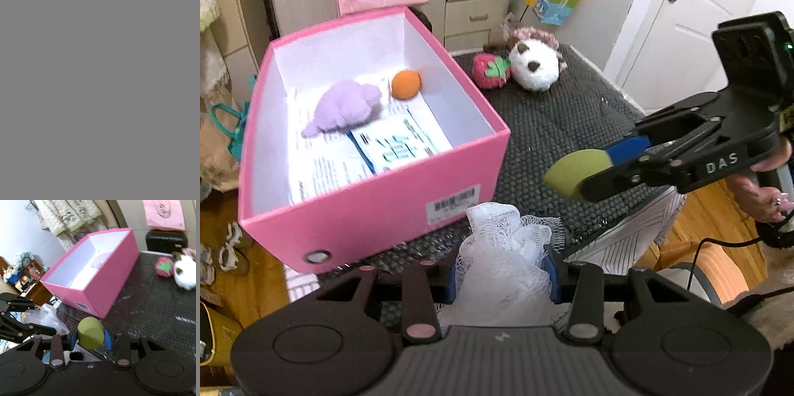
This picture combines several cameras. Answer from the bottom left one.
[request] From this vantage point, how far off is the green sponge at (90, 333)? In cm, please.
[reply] Roughly 12.7 cm
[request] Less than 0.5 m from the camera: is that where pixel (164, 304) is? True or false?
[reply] True
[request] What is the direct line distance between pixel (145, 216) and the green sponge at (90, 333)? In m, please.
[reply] Roughly 1.084 m
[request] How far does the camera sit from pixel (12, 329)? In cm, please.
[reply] Roughly 13.2 cm
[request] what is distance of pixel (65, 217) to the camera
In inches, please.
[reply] Roughly 31.6 in
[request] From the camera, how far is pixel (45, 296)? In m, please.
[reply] Roughly 1.153 m
